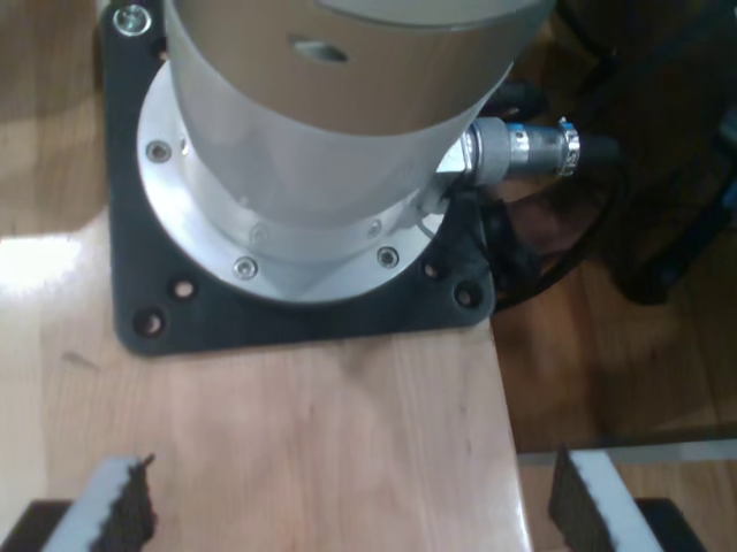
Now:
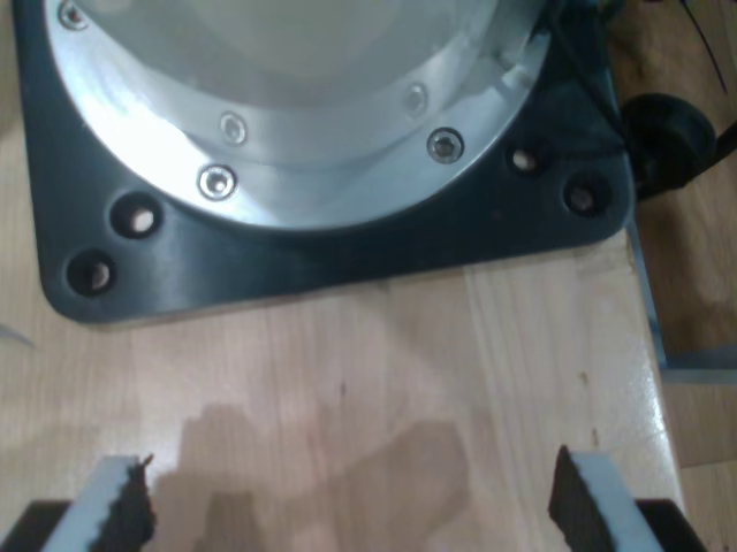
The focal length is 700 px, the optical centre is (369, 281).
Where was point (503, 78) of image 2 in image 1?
[422, 221]
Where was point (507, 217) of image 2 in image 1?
[420, 305]
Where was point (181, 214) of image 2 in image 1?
[211, 287]
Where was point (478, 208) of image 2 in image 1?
[403, 298]
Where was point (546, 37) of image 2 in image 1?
[448, 200]
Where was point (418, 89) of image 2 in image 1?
[376, 223]
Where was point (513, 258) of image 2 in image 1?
[422, 331]
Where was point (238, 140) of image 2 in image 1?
[260, 243]
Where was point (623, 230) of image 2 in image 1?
[488, 318]
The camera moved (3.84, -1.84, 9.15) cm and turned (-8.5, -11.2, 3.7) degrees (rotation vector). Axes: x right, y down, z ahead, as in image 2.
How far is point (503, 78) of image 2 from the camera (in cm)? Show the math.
Match in image 1: (422, 221)
Lens distortion: small
Corrected for the turn = (422, 221) rotated by (8.5, 11.2, -3.7) degrees = (559, 102)
Disparity in x = 559 − 503 = 56 px
Pixels from centre = 559 − 369 = 190 px
Depth = (focal length × move right − pixels from centre × move ahead) / disparity = (700 × 3.84 − 190 × 9.15) / 56 = (2688 − 1738.5) / 56 = 949.5 / 56 = 17.0 cm
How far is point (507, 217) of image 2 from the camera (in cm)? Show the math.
Match in image 1: (420, 305)
Lens distortion: small
Corrected for the turn = (420, 305) rotated by (8.5, 11.2, -3.7) degrees = (560, 191)
Disparity in x = 560 − 507 = 53 px
Pixels from centre = 560 − 369 = 191 px
Depth = (focal length × move right − pixels from centre × move ahead) / disparity = (700 × 3.84 − 191 × 9.15) / 53 = (2688 − 1747.65) / 53 = 940.35 / 53 = 17.7 cm
